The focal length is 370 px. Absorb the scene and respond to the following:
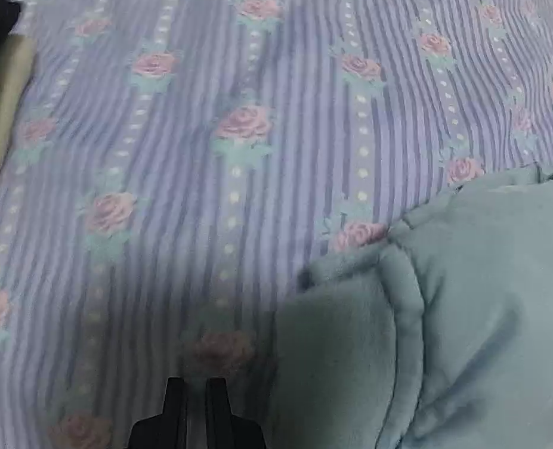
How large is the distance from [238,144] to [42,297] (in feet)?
0.337

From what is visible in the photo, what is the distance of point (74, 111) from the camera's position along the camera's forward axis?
0.152 metres

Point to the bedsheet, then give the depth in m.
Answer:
[199, 142], 0.147 m

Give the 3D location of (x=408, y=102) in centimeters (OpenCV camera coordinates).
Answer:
(6.4, -5.9, 16.0)

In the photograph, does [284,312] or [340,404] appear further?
[284,312]

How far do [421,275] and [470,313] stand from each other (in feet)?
0.074

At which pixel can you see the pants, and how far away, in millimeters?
[497,321], 107 millimeters

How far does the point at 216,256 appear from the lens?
133 mm

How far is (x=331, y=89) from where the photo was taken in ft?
0.521

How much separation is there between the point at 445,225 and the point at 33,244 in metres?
0.167

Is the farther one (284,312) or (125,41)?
(125,41)

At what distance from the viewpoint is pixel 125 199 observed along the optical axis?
5.45 inches

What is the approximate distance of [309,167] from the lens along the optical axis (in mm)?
146

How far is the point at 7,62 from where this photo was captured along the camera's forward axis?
142 mm

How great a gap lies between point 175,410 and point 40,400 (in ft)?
0.247

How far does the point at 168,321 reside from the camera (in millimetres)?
125

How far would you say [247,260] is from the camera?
0.438 ft

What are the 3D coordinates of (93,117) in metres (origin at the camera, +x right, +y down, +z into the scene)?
(-0.081, -0.053, 0.151)

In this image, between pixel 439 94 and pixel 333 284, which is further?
pixel 439 94
